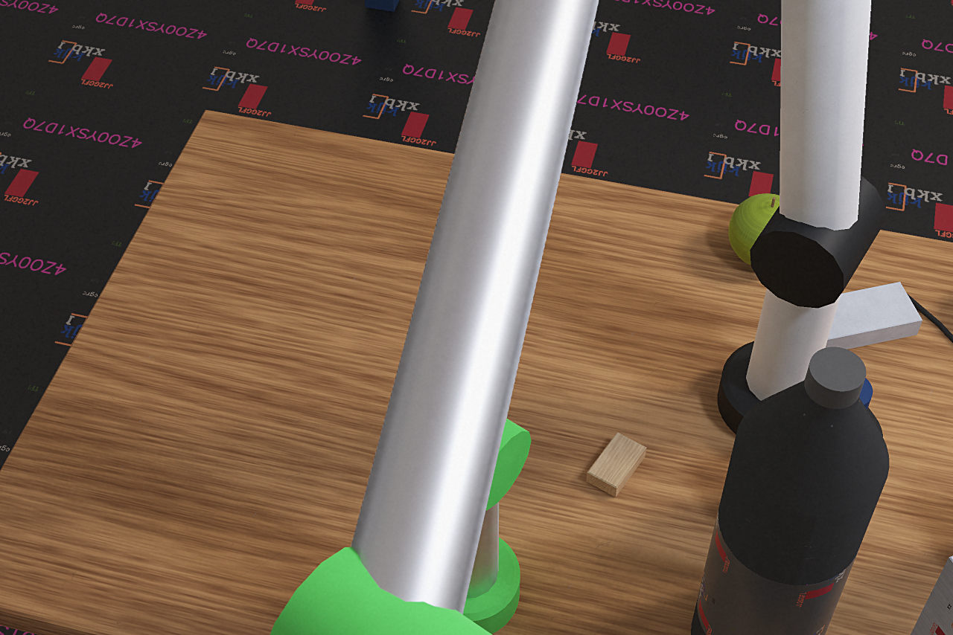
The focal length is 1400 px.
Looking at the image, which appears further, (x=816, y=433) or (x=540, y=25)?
(x=816, y=433)

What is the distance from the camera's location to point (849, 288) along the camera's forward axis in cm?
119.5

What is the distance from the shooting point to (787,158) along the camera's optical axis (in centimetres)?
89.9

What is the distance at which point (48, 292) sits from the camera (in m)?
2.260

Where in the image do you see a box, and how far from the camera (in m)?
(873, 317), 1.148 m

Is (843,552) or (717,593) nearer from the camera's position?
(843,552)

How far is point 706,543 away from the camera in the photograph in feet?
3.404

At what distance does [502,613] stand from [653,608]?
0.367 ft

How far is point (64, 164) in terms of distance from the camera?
2448 millimetres

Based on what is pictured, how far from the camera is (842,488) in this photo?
77.6 centimetres

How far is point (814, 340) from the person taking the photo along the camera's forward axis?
1012 millimetres

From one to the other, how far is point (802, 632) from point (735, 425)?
228mm

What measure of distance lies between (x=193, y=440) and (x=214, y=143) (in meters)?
0.337

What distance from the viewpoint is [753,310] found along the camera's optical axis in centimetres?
118.0

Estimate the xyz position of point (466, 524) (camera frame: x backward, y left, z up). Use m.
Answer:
(-0.481, 0.003, -0.071)

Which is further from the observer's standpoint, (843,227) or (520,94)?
(843,227)

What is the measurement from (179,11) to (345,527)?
189.0 centimetres

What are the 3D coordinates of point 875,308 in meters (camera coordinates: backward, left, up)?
(-1.154, -0.328, 0.008)

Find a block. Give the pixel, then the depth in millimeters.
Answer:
(616, 464), 1066 millimeters
